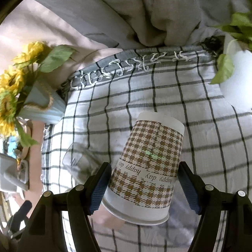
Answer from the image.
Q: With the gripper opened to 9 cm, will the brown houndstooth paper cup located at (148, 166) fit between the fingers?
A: yes
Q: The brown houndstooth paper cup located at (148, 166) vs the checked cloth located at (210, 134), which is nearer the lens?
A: That would be the brown houndstooth paper cup.
